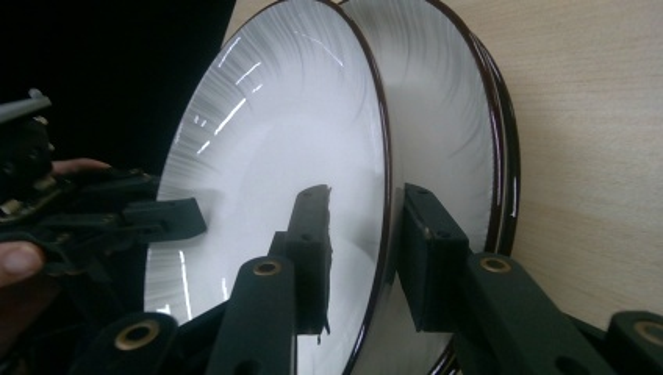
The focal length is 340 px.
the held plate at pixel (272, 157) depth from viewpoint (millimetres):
191
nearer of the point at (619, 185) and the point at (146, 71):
point at (619, 185)
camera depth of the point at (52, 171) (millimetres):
234
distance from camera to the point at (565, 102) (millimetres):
112
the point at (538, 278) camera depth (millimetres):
108
